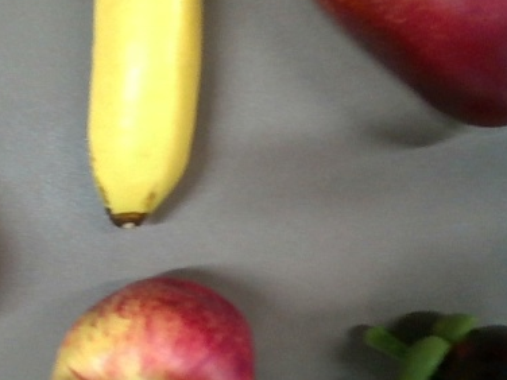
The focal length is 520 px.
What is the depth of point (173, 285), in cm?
19.3
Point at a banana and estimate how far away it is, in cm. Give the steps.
Location: (147, 7)
Edges: (92, 61), (200, 60)
Span in pixels = √((200 - 92)² + (61 - 60)²) = 108 px
Actual span ≈ 3.6 cm
Distance from the camera = focal length · actual span / span in pixels = 520 · 3.6 / 108 = 17.3 cm
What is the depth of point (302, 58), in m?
0.202
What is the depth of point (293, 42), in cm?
20.2
